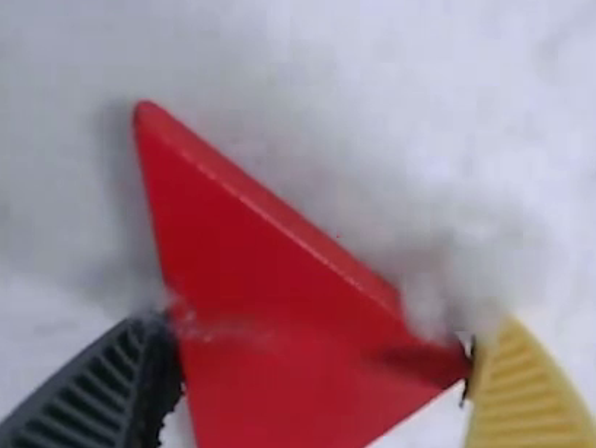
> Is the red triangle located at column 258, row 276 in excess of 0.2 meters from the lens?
No
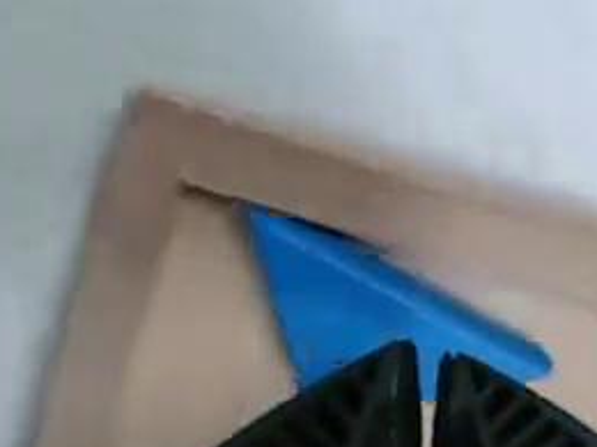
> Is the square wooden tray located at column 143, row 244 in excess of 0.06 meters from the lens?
Yes
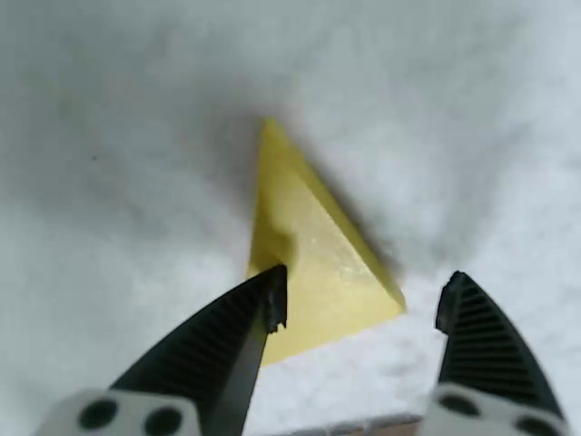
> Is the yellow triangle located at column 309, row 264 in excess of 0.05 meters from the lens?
Yes
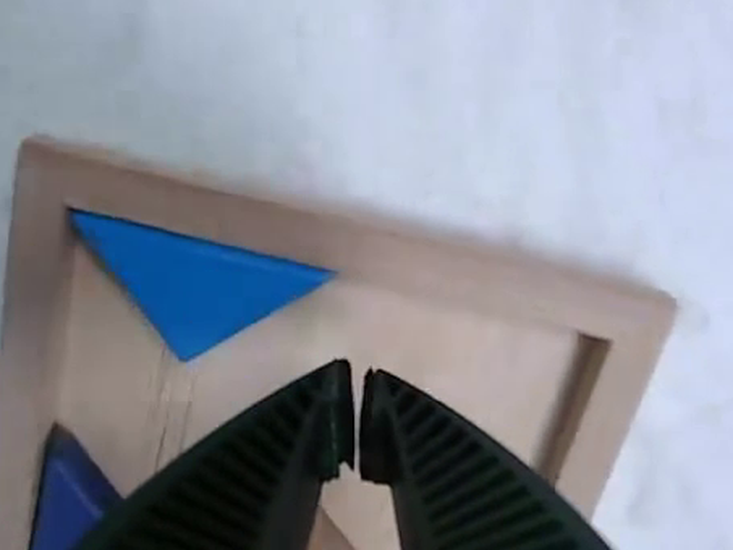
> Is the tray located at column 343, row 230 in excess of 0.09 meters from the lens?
Yes
